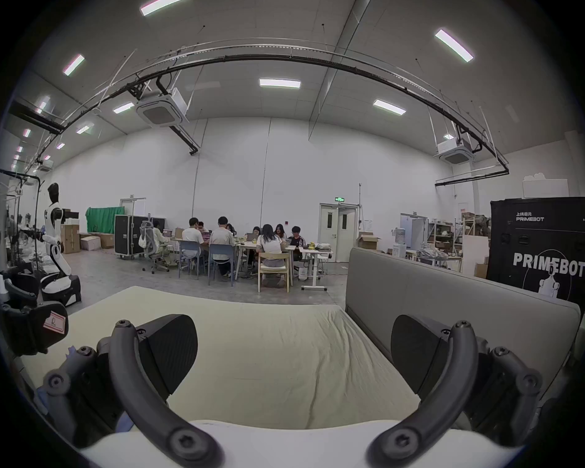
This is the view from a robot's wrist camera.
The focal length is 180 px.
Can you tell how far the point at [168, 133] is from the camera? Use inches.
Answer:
211.3
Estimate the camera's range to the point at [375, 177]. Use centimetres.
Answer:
644.9
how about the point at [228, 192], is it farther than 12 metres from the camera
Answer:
No
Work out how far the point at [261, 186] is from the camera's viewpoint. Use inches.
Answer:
233.1
